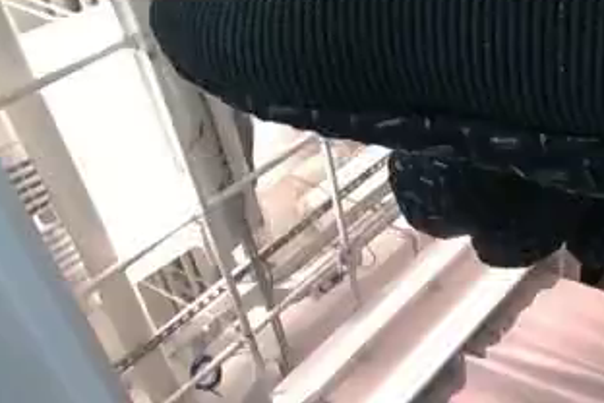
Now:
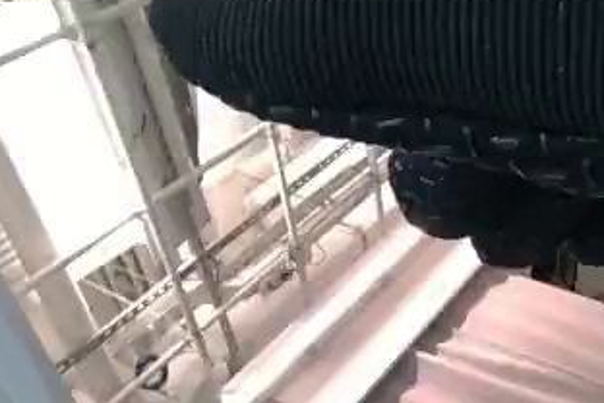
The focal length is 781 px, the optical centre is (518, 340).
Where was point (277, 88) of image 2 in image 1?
on the gripper
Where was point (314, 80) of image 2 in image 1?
on the gripper
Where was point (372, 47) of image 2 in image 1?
on the gripper
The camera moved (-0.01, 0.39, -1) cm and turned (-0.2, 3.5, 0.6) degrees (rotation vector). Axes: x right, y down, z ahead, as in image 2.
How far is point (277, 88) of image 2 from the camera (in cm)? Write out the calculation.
In image 1: it moves with the camera, so can't triangulate
Depth by eye ≈ 8.5 cm
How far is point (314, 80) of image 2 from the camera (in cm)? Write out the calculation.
In image 1: it moves with the camera, so can't triangulate
Depth by eye ≈ 8.2 cm
